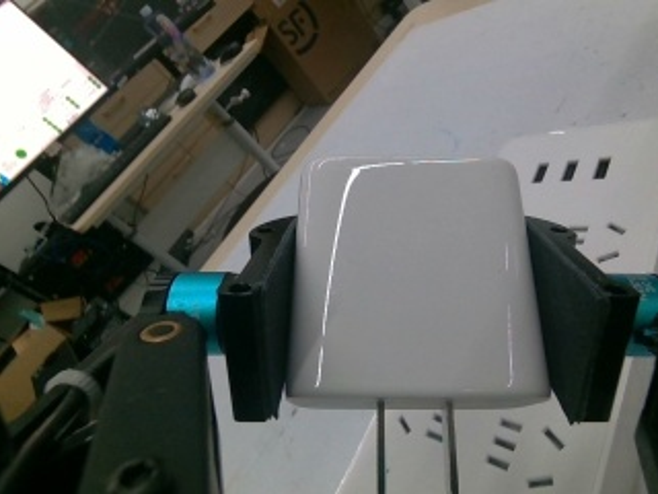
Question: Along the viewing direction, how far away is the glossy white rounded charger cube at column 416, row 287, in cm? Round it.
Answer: 9 centimetres.

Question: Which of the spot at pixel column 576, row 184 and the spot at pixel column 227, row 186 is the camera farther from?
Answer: The spot at pixel column 227, row 186.

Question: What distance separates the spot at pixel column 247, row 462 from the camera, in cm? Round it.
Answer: 26 centimetres.

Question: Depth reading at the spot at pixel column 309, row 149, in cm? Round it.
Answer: 50 centimetres.

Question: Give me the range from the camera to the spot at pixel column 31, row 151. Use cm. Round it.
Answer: 151 centimetres.

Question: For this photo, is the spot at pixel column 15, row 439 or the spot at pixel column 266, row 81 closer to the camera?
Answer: The spot at pixel column 15, row 439.

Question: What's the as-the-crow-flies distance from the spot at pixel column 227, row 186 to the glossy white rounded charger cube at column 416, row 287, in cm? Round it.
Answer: 244 centimetres.

